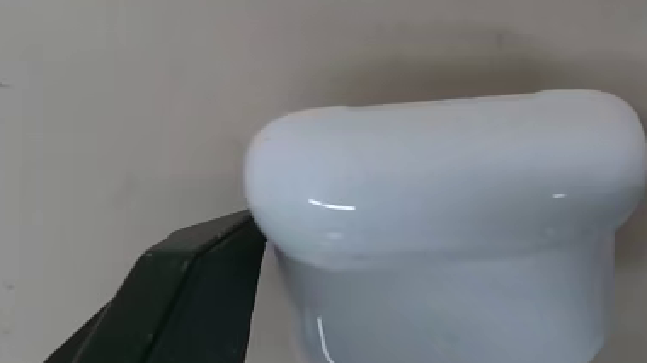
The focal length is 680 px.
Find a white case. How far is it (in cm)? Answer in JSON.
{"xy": [445, 241], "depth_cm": 8.3}
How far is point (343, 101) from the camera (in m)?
0.098
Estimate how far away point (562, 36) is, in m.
0.096
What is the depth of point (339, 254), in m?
0.084
